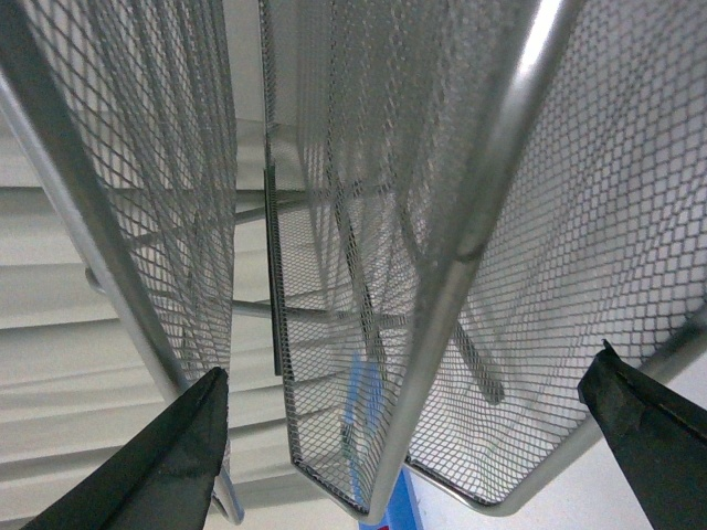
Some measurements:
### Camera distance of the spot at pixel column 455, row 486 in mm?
approx. 180 mm

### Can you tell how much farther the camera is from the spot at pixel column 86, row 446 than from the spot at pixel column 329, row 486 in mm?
approx. 468 mm

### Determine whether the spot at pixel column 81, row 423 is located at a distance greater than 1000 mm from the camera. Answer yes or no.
no

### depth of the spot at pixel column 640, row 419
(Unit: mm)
approx. 82 mm

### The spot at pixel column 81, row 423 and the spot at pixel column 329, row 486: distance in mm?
approx. 591 mm

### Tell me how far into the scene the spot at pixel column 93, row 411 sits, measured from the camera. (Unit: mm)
approx. 622 mm

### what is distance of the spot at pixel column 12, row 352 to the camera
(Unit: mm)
approx. 495 mm

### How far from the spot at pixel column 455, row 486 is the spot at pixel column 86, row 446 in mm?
approx. 688 mm

